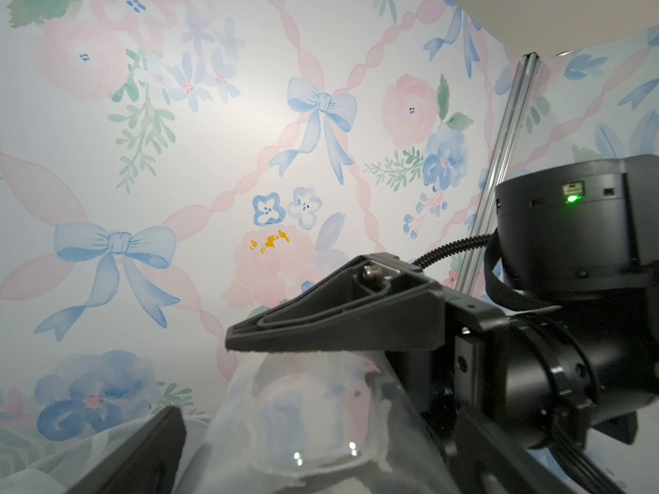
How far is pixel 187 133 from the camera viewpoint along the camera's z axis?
0.425 m

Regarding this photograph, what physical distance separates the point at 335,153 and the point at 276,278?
0.249 m

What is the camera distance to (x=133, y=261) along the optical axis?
0.418 metres

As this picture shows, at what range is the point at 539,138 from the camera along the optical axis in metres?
0.711

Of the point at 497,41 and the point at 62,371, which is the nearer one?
the point at 62,371

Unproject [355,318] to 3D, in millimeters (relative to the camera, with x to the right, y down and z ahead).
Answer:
(9, 23, 99)

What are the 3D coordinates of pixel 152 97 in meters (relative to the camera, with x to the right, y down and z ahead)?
(-0.247, -0.194, 0.395)

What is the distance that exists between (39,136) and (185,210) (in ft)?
0.590

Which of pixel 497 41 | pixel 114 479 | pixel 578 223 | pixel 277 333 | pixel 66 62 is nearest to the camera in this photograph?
pixel 114 479

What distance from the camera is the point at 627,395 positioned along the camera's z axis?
0.409ft

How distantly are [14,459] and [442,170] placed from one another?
35.34 inches

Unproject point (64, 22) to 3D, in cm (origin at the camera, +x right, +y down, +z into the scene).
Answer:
(-31.6, -25.2, 33.8)

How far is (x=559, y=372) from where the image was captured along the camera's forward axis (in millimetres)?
121

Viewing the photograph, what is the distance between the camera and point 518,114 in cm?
74.4

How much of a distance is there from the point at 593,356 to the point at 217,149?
47.3cm

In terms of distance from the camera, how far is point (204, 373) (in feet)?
1.645

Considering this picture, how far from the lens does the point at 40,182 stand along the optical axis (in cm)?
35.1

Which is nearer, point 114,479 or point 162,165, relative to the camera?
point 114,479

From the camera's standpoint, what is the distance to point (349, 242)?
608 mm

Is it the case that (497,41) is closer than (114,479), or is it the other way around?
(114,479)

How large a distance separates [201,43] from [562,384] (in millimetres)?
522

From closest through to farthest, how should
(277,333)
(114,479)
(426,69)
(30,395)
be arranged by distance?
(114,479), (277,333), (30,395), (426,69)

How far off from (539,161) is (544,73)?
0.678 feet
